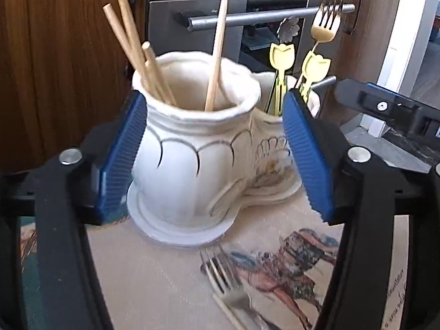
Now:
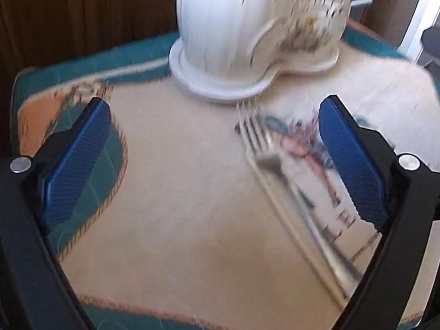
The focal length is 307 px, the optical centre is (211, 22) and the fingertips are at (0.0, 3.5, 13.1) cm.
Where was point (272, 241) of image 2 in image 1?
out of view
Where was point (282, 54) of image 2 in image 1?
[245, 192]
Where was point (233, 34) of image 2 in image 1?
[190, 198]
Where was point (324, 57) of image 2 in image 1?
[287, 186]
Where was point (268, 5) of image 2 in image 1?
[225, 172]
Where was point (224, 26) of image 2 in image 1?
[180, 192]
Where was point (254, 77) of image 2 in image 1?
[215, 221]
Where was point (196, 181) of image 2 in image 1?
[167, 324]
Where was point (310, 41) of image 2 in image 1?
[272, 178]
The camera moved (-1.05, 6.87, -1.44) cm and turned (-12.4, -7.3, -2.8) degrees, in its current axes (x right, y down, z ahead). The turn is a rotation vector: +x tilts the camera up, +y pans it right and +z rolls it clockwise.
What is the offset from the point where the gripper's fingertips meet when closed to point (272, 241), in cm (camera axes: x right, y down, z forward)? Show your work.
Same point in image 1: out of view, so can't triangulate
Estimated depth ≈ 15.9 cm
Right of the camera ≈ 4.0 cm
Down from the camera ≈ 14.2 cm
Offset = (right, down, depth) - fingertips = (4.0, 14.2, 15.9) - (0.0, 3.5, 13.1) = (4.0, 10.7, 2.8) cm
Between the fingers? no
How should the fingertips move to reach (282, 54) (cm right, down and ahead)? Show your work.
Same point in image 1: (245, 192)
Lens distortion: too large to triangulate
Estimated depth ≈ 27.7 cm
Right of the camera ≈ 6.6 cm
Down from the camera ≈ 3.0 cm
Offset = (right, down, depth) - fingertips = (6.6, 3.0, 27.7) - (0.0, 3.5, 13.1) = (6.6, -0.5, 14.6) cm
Between the fingers? no
